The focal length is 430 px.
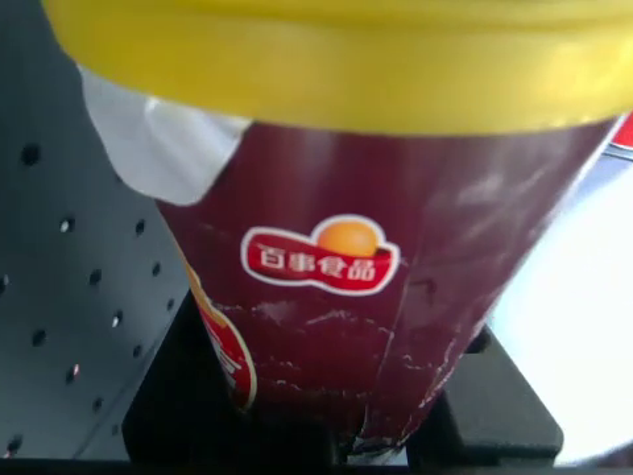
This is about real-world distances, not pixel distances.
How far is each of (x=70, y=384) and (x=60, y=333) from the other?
2.2cm

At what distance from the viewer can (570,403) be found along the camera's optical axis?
0.247 m

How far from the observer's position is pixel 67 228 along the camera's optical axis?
0.109m

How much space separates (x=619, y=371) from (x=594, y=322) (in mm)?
34

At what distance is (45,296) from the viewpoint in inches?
4.21

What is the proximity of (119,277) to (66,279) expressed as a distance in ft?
0.074

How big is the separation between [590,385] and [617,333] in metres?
0.050

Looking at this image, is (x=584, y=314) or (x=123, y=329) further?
(x=584, y=314)

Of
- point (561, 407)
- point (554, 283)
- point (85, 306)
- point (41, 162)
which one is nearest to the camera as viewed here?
point (41, 162)

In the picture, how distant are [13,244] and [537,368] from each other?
27.1cm

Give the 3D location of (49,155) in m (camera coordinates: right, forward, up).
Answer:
(-0.065, 0.100, 0.020)

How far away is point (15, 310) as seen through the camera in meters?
0.099

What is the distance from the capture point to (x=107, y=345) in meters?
0.140

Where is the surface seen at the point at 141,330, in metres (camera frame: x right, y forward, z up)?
(-0.066, 0.157, -0.035)

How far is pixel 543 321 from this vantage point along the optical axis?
28.6cm

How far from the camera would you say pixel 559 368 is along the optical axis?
10.30 inches

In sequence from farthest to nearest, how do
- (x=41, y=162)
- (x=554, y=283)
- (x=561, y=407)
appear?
1. (x=554, y=283)
2. (x=561, y=407)
3. (x=41, y=162)

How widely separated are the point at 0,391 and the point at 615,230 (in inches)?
15.88

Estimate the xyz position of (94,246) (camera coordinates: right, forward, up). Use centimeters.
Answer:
(-6.4, 11.9, -0.2)

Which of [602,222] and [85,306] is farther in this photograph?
[602,222]

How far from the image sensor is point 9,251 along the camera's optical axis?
94mm

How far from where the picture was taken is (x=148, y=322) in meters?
0.160

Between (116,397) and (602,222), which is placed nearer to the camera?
(116,397)
